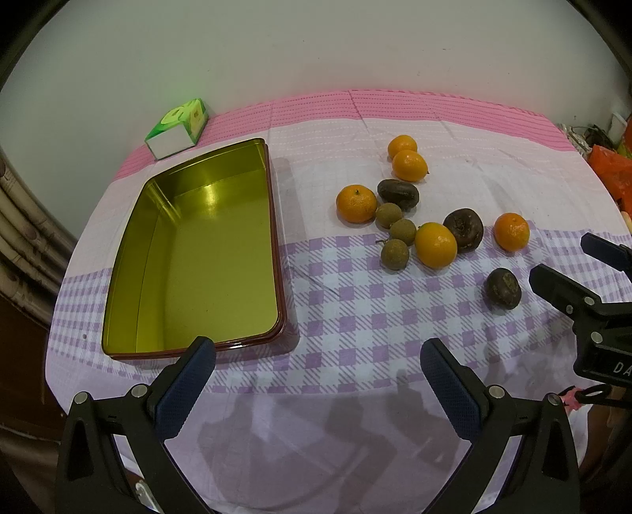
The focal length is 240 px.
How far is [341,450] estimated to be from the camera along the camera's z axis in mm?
135

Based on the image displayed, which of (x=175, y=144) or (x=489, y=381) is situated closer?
(x=489, y=381)

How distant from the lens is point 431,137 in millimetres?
302

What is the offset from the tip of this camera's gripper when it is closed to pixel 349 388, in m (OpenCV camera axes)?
(0.024, 0.052, 0.027)

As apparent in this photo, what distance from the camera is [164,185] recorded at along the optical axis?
0.268 metres

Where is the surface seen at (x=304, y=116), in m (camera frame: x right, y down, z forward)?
(-0.022, -0.265, 0.367)

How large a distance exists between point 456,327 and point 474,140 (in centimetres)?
32.0

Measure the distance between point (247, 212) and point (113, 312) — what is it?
0.179 meters

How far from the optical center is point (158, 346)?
0.618 ft

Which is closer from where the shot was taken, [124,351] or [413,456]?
[413,456]

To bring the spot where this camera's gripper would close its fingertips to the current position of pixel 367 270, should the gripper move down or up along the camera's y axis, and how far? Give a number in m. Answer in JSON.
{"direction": "up", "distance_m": 0.032}

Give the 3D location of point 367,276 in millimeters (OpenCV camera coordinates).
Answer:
(43, 8, 202)

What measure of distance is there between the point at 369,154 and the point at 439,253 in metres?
0.177

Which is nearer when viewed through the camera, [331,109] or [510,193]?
[510,193]

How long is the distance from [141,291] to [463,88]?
70.8 cm

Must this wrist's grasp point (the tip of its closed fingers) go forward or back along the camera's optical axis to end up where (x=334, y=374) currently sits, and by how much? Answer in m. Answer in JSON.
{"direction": "forward", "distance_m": 0.034}

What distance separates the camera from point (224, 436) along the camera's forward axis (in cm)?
14.5

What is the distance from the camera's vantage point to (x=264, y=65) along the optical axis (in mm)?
352

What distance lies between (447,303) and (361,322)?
7.6 centimetres

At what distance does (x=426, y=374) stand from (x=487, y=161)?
1.091 ft

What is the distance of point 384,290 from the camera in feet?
0.639

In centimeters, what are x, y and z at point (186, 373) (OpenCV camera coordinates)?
(-5.0, 4.0, 7.7)

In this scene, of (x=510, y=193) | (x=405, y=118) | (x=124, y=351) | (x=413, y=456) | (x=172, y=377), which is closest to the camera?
(x=172, y=377)

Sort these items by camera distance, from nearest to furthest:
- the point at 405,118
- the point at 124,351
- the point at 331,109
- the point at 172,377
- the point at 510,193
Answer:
1. the point at 172,377
2. the point at 124,351
3. the point at 510,193
4. the point at 405,118
5. the point at 331,109

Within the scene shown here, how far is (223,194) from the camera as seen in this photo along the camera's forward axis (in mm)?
277

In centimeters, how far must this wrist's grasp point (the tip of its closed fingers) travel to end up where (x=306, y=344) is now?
5.5

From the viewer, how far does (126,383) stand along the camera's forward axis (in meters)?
0.169
